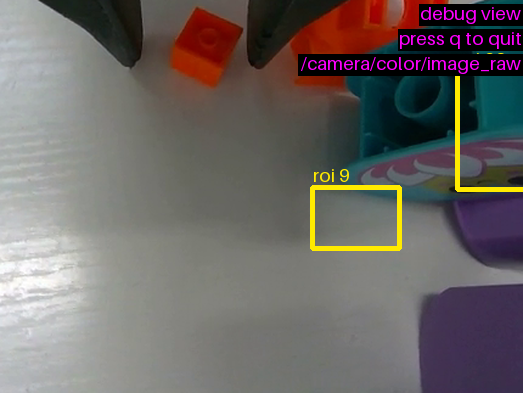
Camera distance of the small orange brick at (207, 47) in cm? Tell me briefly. The small orange brick at (207, 47) has a depth from the camera of 13.8 cm.
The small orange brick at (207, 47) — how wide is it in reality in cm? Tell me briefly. The breadth of the small orange brick at (207, 47) is about 1.7 cm.
